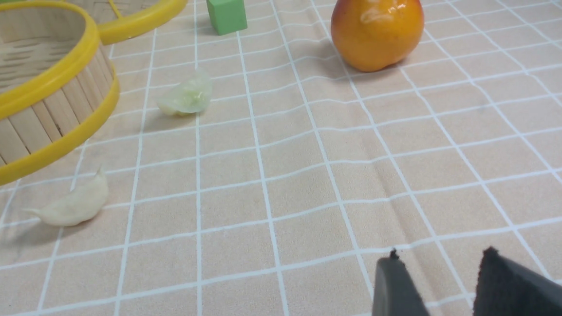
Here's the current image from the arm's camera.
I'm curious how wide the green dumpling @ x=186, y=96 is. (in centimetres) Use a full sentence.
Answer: The width across the green dumpling @ x=186, y=96 works out to 3.3 cm.
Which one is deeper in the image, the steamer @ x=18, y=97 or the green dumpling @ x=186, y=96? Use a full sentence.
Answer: Of the green dumpling @ x=186, y=96 and the steamer @ x=18, y=97, the more remote from the camera is the green dumpling.
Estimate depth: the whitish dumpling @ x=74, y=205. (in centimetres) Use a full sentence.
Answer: From where the picture was taken, the whitish dumpling @ x=74, y=205 is about 30.1 cm away.
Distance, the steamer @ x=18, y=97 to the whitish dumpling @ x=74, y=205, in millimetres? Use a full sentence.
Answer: A string stretched from the steamer @ x=18, y=97 to the whitish dumpling @ x=74, y=205 would measure 99 mm.
